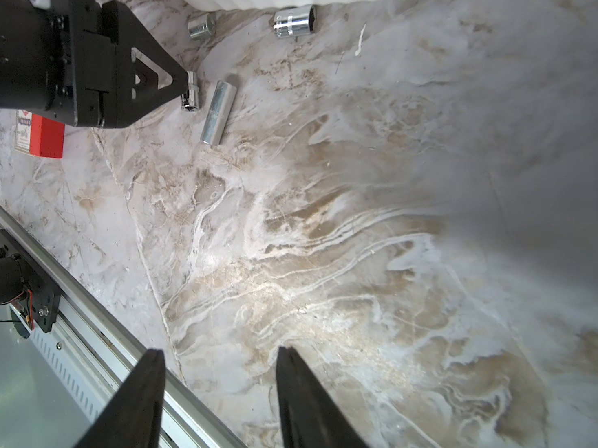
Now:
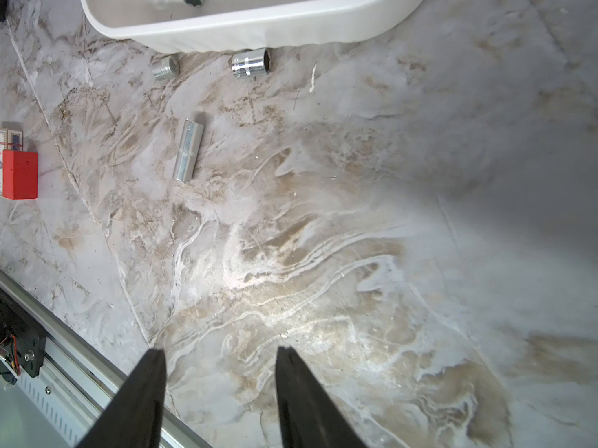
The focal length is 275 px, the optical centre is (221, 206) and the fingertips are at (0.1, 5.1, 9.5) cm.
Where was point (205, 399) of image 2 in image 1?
[213, 368]
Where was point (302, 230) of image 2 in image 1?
[332, 202]
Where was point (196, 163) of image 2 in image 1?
[225, 127]
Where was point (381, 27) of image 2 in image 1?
out of view
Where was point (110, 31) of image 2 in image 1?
out of view
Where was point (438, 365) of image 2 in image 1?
[470, 353]
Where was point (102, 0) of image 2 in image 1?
out of view
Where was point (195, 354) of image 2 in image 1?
[207, 322]
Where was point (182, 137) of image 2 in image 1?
[214, 98]
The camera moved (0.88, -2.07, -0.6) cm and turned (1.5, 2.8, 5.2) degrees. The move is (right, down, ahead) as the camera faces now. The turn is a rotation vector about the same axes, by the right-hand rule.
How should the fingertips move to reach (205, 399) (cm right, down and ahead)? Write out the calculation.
Same point in image 1: (213, 368)
Lens distortion: small, but non-square pixels can throw off triangulation
Depth ≈ 25.6 cm
Right of the camera ≈ -1.5 cm
Down from the camera ≈ 16.8 cm
Offset = (right, down, depth) − fingertips = (-1.5, 16.8, 25.6) − (0.1, 5.1, 9.5) = (-1.6, 11.7, 16.1) cm
Between the fingers? no
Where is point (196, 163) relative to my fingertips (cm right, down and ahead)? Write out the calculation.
Same point in image 1: (225, 127)
Lens distortion: small, but non-square pixels can throw off triangulation
Depth ≈ 24.6 cm
Right of the camera ≈ -2.2 cm
Down from the camera ≈ -3.6 cm
Offset = (right, down, depth) − fingertips = (-2.2, -3.6, 24.6) − (0.1, 5.1, 9.5) = (-2.3, -8.7, 15.1) cm
Between the fingers? no
